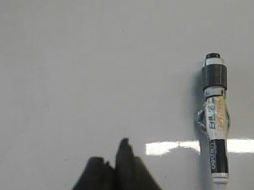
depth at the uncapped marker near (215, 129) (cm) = 35.4
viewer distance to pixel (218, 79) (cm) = 36.3
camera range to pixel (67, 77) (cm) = 38.9
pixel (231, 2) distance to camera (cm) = 40.9
